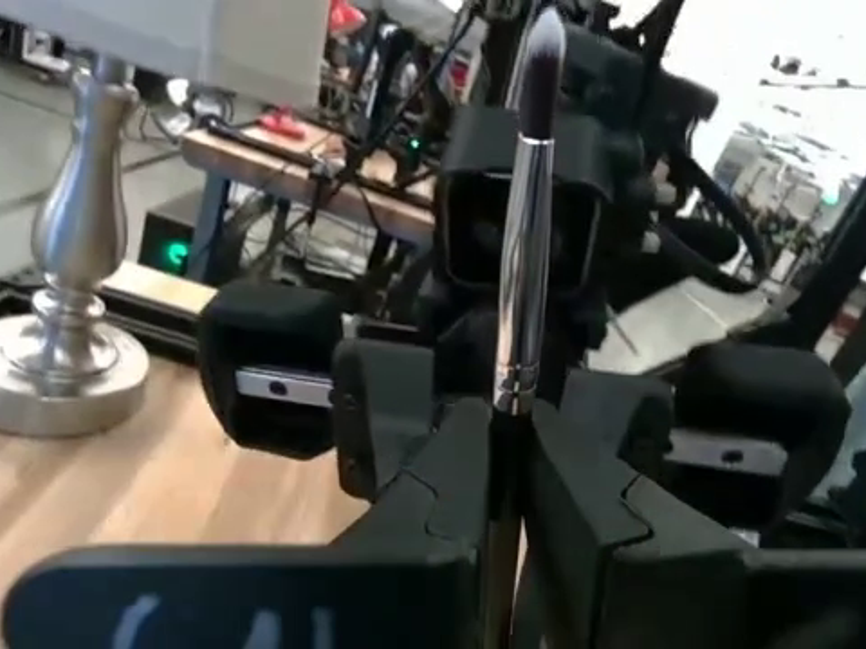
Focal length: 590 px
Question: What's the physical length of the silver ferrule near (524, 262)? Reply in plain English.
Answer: About 0.044 m.

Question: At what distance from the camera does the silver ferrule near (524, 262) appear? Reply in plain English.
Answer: Looks like 0.093 m.

